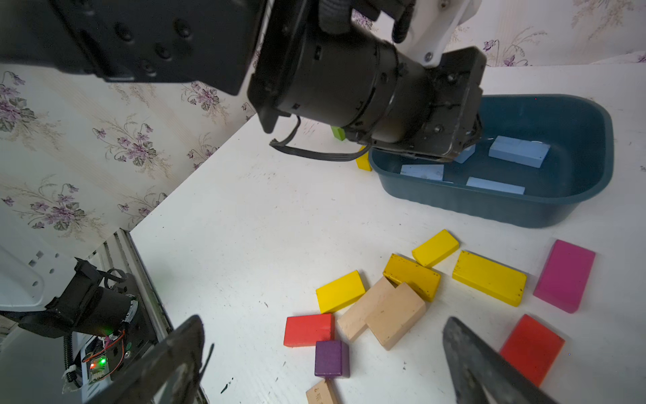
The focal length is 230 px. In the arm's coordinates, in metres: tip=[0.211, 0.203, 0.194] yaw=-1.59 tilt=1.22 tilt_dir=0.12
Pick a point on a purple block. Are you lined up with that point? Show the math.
Purple block: at (333, 352)
Spot straight below the gripper: (392, 382)
Error right in the image ≈ -0.052 m
Error up in the image ≈ 0.022 m
Image right, in the arm's axes = (cos(yaw), sin(yaw)) = (cos(-1.59), sin(-1.59)) = (-0.019, -1.000)
Image up, in the arm's axes = (-sin(yaw), cos(yaw)) = (1.000, -0.019)
Move = error right · image right + error up · image up = -0.052 · (-0.019, -1.000) + 0.022 · (1.000, -0.019) = (0.023, 0.052) m
Target = tip + move = (0.211, 0.203) + (0.023, 0.052) = (0.234, 0.255) m
Distance to move = √(0.023² + 0.052²) = 0.057 m
Lined up (within 0.02 m)? 0.057 ≥ 0.02, so no
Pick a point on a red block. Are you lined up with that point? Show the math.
Red block: at (532, 347)
Spot straight below the gripper: (392, 382)
Error right in the image ≈ 0.127 m
Error up in the image ≈ 0.019 m
Image right, in the arm's axes = (cos(yaw), sin(yaw)) = (cos(-1.59), sin(-1.59)) = (-0.019, -1.000)
Image up, in the arm's axes = (-sin(yaw), cos(yaw)) = (1.000, -0.019)
Move = error right · image right + error up · image up = 0.127 · (-0.019, -1.000) + 0.019 · (1.000, -0.019) = (0.017, -0.127) m
Target = tip + move = (0.211, 0.203) + (0.017, -0.127) = (0.228, 0.076) m
Distance to move = √(0.017² + (-0.127)²) = 0.128 m
Lined up (within 0.02 m)? 0.128 ≥ 0.02, so no
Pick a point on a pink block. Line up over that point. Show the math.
Pink block: at (559, 289)
Spot straight below the gripper: (392, 382)
Error right in the image ≈ 0.169 m
Error up in the image ≈ 0.061 m
Image right, in the arm's axes = (cos(yaw), sin(yaw)) = (cos(-1.59), sin(-1.59)) = (-0.019, -1.000)
Image up, in the arm's axes = (-sin(yaw), cos(yaw)) = (1.000, -0.019)
Move = error right · image right + error up · image up = 0.169 · (-0.019, -1.000) + 0.061 · (1.000, -0.019) = (0.058, -0.170) m
Target = tip + move = (0.211, 0.203) + (0.058, -0.170) = (0.269, 0.033) m
Distance to move = √(0.058² + (-0.170)²) = 0.180 m
Lined up before moving (within 0.02 m)? 0.180 ≥ 0.02, so no
